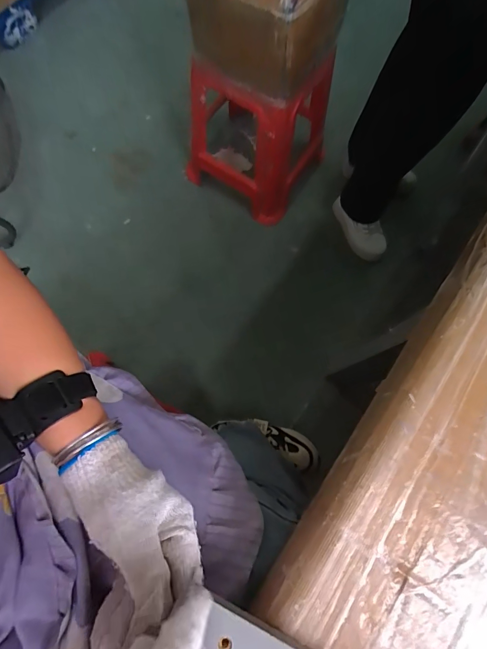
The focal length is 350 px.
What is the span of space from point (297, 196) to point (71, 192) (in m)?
0.799

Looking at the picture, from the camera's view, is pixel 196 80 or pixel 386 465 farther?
pixel 196 80

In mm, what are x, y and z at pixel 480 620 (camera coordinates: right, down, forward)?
(159, 198, 236)

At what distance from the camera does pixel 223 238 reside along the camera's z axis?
1151 millimetres

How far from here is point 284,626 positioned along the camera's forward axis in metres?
0.234

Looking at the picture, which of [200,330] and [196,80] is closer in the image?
[196,80]

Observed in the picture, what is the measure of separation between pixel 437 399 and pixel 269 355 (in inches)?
35.53

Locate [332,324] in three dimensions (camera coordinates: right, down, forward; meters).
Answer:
(0.284, -0.002, 1.127)

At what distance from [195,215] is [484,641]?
45.08 inches

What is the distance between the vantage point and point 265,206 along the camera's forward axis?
3.553ft

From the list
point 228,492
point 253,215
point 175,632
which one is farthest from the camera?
point 253,215

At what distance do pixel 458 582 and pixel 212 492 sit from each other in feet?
0.653

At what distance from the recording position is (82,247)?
125.1cm

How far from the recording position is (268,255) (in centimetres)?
108.7

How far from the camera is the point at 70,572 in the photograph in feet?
0.920

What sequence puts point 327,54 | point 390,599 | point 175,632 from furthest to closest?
point 327,54 → point 390,599 → point 175,632

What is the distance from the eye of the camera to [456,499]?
0.833 ft

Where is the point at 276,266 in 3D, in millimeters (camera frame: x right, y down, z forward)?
(101, -182, 1096)

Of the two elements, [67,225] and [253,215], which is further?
[67,225]

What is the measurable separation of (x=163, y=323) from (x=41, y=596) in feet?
2.999

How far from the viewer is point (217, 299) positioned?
1.147 meters

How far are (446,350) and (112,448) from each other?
0.275 metres

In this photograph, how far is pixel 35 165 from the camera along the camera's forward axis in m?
1.295
